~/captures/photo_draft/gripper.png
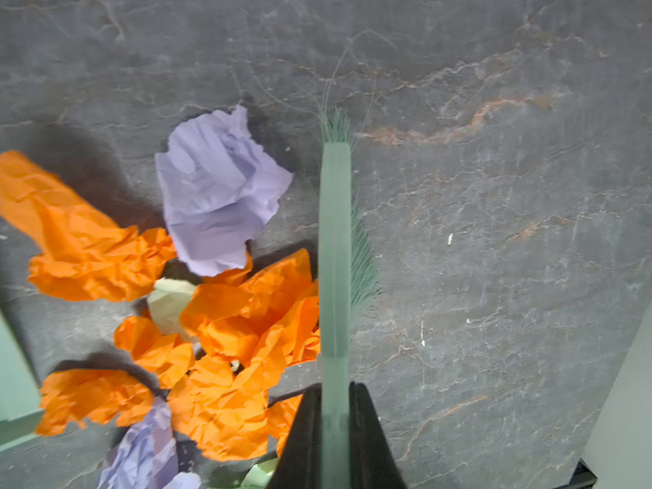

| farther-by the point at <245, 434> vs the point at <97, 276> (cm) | 5 |
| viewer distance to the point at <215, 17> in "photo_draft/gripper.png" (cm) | 14 |
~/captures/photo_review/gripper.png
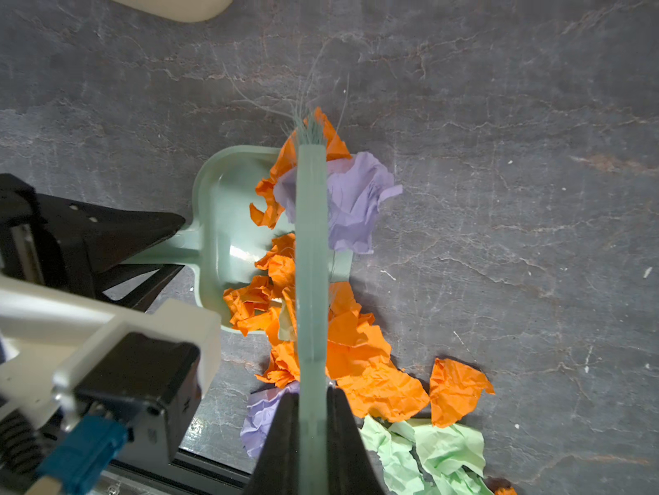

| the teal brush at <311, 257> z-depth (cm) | 8 |
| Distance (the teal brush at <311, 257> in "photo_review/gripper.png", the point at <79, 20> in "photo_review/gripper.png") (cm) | 28 |
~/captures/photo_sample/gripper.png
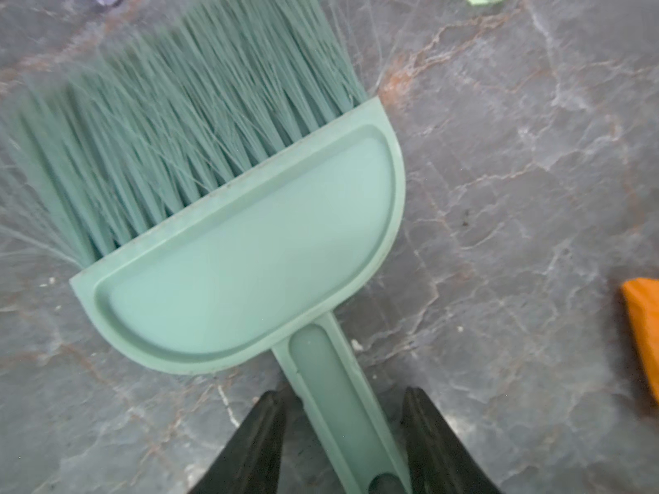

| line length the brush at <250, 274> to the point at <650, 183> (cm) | 15 |
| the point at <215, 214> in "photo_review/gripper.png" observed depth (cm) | 21 |
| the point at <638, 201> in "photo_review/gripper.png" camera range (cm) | 23 |
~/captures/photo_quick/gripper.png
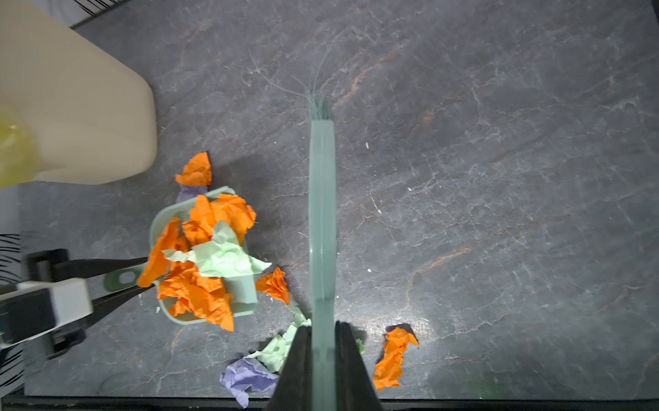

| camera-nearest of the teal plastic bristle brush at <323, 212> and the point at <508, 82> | teal plastic bristle brush at <323, 212> |
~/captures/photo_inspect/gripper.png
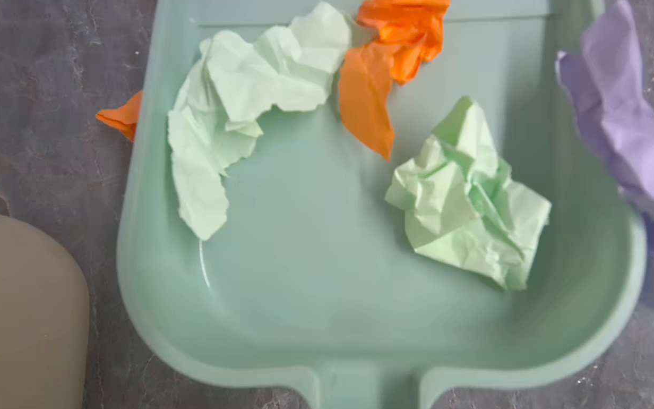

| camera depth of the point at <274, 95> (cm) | 12 |
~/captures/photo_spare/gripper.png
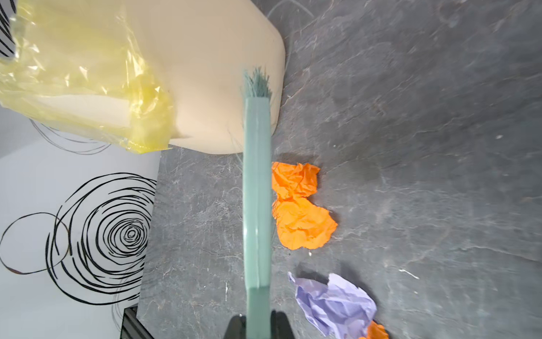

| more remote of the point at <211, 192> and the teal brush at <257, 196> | point at <211, 192> |
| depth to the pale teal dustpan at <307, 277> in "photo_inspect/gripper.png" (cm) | 12 |
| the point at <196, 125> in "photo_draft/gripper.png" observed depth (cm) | 15 |
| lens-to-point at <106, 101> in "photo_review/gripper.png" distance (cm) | 21 |
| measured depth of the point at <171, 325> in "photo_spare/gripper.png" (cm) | 45 |
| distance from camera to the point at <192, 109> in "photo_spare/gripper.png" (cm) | 26 |
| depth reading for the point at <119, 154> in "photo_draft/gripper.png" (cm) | 14 |
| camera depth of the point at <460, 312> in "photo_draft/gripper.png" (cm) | 24 |
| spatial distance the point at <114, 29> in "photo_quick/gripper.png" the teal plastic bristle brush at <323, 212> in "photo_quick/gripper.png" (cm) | 67 |
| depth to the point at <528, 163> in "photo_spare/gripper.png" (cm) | 19 |
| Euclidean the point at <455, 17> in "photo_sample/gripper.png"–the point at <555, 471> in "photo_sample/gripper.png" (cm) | 16 |
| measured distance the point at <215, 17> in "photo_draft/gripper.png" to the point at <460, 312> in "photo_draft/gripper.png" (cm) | 26 |
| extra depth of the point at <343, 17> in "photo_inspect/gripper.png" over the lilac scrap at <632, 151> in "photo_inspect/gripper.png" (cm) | 4 |
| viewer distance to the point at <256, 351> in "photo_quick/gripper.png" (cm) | 35 |
